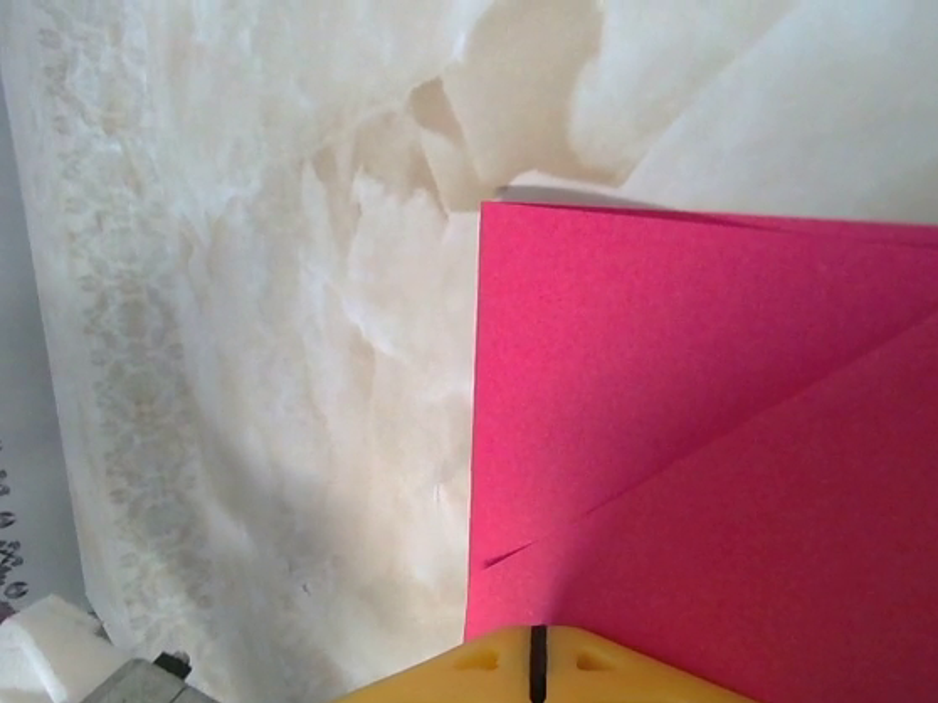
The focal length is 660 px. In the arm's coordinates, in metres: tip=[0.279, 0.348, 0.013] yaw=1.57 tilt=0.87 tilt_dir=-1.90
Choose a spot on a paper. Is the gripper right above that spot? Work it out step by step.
Paper: at (775, 444)
Where the gripper would land: (561, 651)
Error right in the picture ≈ 0.031 m
Error up in the picture ≈ 0.037 m
Picture right, in the arm's axes = (cos(yaw), sin(yaw)) = (cos(1.57), sin(1.57)) = (0.001, 1.000)
Picture up, in the arm's axes = (-sin(yaw), cos(yaw)) = (-1.000, 0.001)
Move = error right * picture right + error up * picture up = 0.031 * (0.001, 1.000) + 0.037 * (-1.000, 0.001) = (-0.037, 0.031) m
Goal = tip + move = (0.279, 0.348) + (-0.037, 0.031) = (0.242, 0.379) m
Length of the move = sqrt((-0.037)^2 + 0.031^2) = 0.048 m
Lined up (within 0.02 m)? 0.048 >= 0.02, so no
